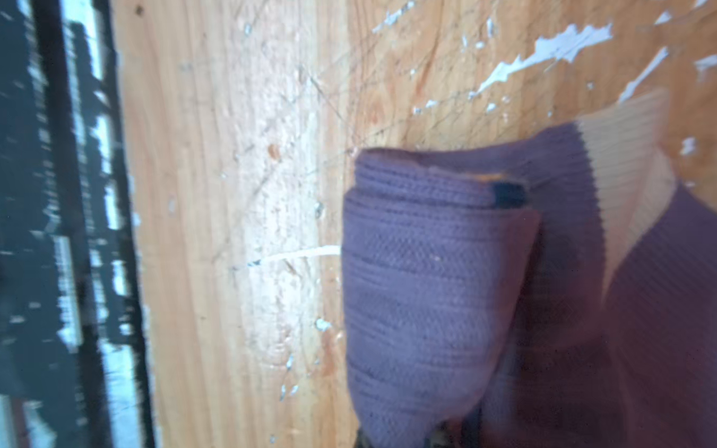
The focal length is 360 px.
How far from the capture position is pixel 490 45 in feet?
0.311

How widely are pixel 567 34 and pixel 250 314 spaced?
120 millimetres

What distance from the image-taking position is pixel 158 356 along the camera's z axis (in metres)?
0.123

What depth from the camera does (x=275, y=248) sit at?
112mm

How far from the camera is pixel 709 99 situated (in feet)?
0.284

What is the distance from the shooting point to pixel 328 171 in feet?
0.350

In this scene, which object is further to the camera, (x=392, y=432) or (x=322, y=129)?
(x=322, y=129)

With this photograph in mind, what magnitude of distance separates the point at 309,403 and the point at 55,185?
0.102 metres

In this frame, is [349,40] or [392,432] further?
[349,40]

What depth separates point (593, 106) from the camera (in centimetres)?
9.2

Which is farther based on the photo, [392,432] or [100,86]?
[100,86]

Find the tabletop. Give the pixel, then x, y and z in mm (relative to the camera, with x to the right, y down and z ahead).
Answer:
[279,264], at (-23, 11, 113)

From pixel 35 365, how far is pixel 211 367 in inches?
2.47

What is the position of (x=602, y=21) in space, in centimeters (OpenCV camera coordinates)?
(6.6, -5.1, 8.9)

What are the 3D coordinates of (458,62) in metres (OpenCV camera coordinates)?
(0.028, -0.042, 0.097)

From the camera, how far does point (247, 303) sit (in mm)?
116

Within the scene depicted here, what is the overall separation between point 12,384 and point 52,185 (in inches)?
2.67

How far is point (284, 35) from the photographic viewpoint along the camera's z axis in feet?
0.338
